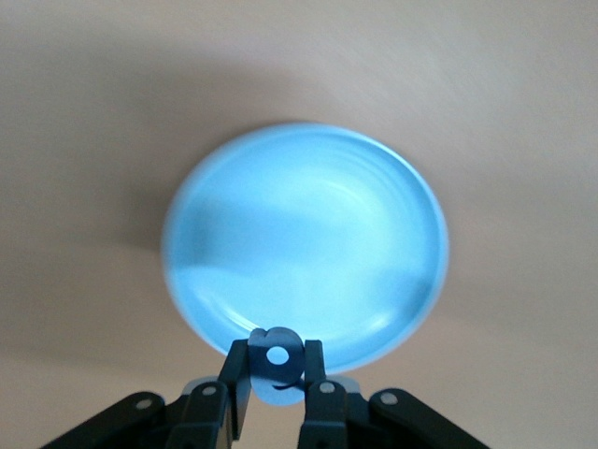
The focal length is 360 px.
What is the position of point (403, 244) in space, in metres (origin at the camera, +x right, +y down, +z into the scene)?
(0.076, 0.014, 0.269)

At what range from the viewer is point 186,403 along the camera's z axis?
11.4 centimetres

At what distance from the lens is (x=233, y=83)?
232mm

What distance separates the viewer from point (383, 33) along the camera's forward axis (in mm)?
225

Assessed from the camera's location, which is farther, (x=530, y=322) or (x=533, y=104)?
(x=530, y=322)

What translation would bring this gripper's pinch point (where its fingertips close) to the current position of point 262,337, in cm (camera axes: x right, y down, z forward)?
(-0.5, -1.4, -1.4)

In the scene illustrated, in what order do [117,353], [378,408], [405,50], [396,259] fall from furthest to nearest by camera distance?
[117,353], [396,259], [405,50], [378,408]

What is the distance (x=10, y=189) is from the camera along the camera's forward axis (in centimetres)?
25.1

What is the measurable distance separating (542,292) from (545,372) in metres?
0.091

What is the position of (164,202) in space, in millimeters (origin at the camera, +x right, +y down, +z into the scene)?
(-98, -17, 259)

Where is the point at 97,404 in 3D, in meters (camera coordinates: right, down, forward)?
(-0.186, 0.163, 0.327)

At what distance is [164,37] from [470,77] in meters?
0.197

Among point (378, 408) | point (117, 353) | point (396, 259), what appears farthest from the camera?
point (117, 353)

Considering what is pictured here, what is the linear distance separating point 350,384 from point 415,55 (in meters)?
0.254

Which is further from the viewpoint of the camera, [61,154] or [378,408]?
[61,154]

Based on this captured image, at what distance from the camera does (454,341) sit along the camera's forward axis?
0.316 meters

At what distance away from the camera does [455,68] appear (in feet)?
0.768

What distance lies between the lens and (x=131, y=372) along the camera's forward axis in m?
0.315

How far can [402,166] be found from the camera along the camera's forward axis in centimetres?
23.7

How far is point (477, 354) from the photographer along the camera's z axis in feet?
1.059

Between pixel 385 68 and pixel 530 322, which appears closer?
pixel 385 68

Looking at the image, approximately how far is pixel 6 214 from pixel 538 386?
47.4 centimetres

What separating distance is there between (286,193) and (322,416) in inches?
6.77

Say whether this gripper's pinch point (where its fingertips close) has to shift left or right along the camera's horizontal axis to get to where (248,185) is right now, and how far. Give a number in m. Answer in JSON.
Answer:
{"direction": "left", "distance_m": 0.025}

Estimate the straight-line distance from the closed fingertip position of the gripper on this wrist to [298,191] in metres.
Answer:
0.123

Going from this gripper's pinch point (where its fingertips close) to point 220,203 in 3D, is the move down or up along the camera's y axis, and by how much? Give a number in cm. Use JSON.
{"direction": "up", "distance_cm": 7.5}

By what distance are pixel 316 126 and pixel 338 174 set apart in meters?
0.038
